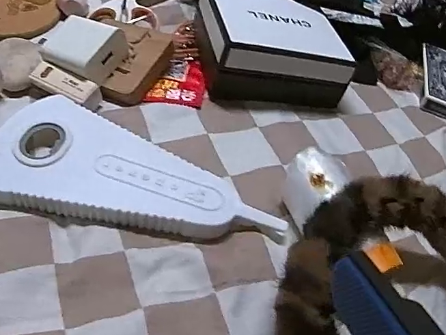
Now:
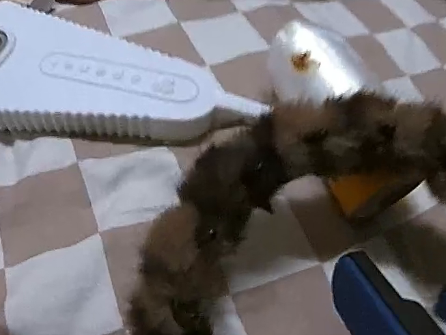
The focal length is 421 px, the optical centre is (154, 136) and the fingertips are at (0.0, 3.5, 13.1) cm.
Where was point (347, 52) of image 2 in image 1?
[342, 169]
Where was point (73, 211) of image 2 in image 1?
[119, 289]
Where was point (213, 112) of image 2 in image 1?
[233, 220]
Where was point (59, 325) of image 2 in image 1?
out of view
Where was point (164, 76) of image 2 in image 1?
[197, 187]
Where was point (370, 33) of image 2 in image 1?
[364, 150]
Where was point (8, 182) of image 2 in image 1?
[66, 261]
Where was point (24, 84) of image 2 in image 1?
[80, 179]
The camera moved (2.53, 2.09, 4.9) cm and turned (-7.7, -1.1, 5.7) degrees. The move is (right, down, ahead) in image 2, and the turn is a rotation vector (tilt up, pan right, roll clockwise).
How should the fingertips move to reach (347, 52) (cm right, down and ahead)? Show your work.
Same point in image 1: (342, 169)
Lens distortion: too large to triangulate
Estimated depth ~ 17.1 cm
Right of the camera ~ 8.6 cm
Down from the camera ~ -3.7 cm
From the fingertips = (right, down, depth) - fingertips = (8.6, -3.7, 17.1) - (0.0, 3.5, 13.1) = (8.6, -7.2, 4.0) cm
Would the fingertips close on that exact spot? no
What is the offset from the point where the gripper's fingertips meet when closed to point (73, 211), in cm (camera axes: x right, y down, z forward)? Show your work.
Same point in image 1: (119, 289)
Lens distortion: small
Without the rotation = (119, 289) rotated by (7.7, 1.1, -5.7) degrees = (140, 230)
Disparity in x = 140 - 73 = 67 px
Pixels from centre = 140 - 154 = -14 px
Depth = (focal length * move right - pixels from centre * move ahead) / disparity = (421 * 2.53 - (-14) * 4.9) / 67 = (1065.13 - (-68.6)) / 67 = 1133.73 / 67 = 16.9 cm
Right of the camera = (x - centre x) * depth / focal length = (73 - 154) * 16.9 / 421 = -3.3 cm
Down from the camera = (y - centre y) * depth / focal length = (211 - 136) * 16.9 / 421 = 3.0 cm
From the fingertips = (right, down, depth) - fingertips = (-3.3, 3.0, 16.9) - (0.0, 3.5, 13.1) = (-3.3, -0.5, 3.8) cm
Would the fingertips close on that exact spot? no
